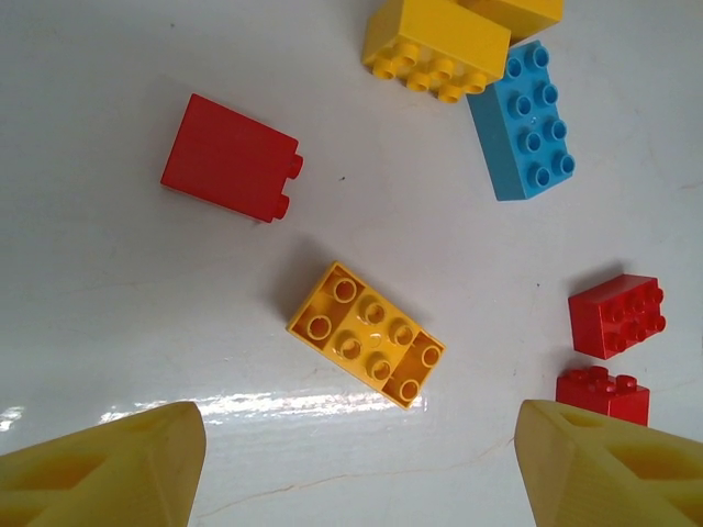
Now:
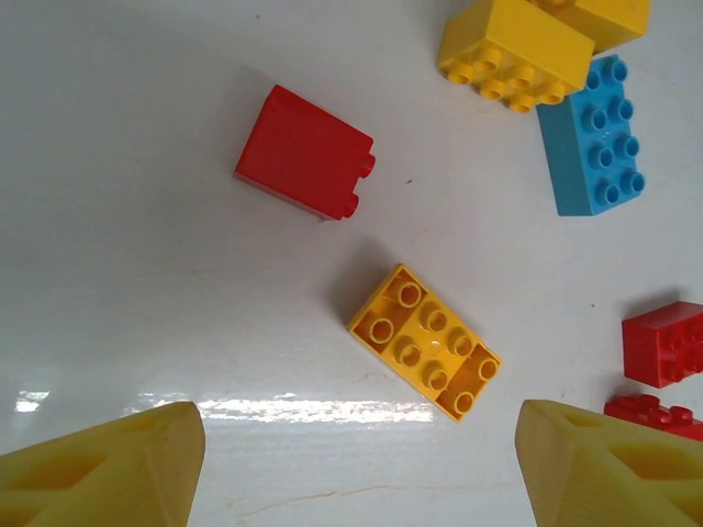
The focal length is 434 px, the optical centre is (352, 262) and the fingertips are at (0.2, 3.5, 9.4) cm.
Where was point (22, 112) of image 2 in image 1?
out of view
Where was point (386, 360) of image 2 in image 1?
[328, 355]
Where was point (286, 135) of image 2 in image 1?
[207, 143]
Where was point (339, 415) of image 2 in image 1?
[292, 411]
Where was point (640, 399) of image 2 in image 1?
[590, 371]
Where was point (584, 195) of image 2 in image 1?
[517, 180]
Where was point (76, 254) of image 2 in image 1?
[6, 276]
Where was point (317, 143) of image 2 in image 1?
[240, 148]
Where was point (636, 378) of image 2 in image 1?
[584, 351]
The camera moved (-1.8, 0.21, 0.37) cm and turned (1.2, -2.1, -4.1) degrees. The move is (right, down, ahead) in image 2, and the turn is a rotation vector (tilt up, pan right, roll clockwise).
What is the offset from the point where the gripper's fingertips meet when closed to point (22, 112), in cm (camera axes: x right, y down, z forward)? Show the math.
Same point in image 1: out of view, so can't triangulate
Depth by eye ≈ 12.7 cm
Right of the camera ≈ -9.8 cm
Down from the camera ≈ -4.5 cm
From the fingertips = (right, down, depth) − fingertips = (-9.8, -4.5, 12.7) − (0.2, 3.5, 9.4) = (-10.0, -8.0, 3.3) cm
Would closing now pinch that exact spot? no
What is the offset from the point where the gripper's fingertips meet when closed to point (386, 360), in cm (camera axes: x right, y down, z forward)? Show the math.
Same point in image 1: (328, 355)
Lens distortion: small
Corrected for the turn = (328, 355) rotated by (-1.2, 2.1, 4.1) degrees = (337, 363)
Parallax in x = 337 − 386 = -49 px
Pixels from centre = 337 − 352 = -15 px
Depth = (focal length × move right − pixels from centre × move ahead) / parallax = (434 × (-1.8) − (-15) × 0.37) / (-49) = (-781.2 − (-5.55)) / (-49) = -775.65 / (-49) = 15.8 cm
Right of the camera = (x − centre x) × depth / focal length = (386 − 352) × 15.8 / 434 = 1.2 cm
Down from the camera = (y − centre y) × depth / focal length = (360 − 262) × 15.8 / 434 = 3.6 cm
From the fingertips = (right, down, depth) − fingertips = (1.2, 3.6, 15.8) − (0.2, 3.5, 9.4) = (1.0, 0.1, 6.4) cm
Would closing now pinch that exact spot? no
